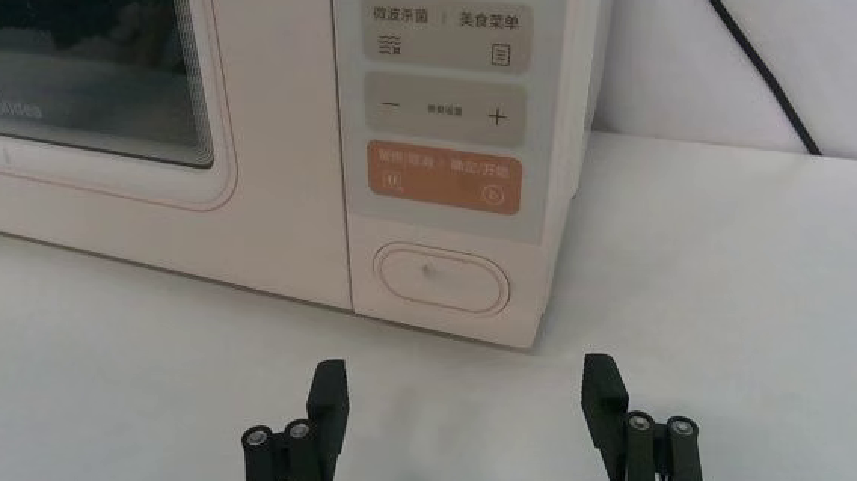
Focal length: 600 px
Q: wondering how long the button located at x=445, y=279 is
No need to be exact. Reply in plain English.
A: The object referred to as the button located at x=445, y=279 is roughly 6 cm long.
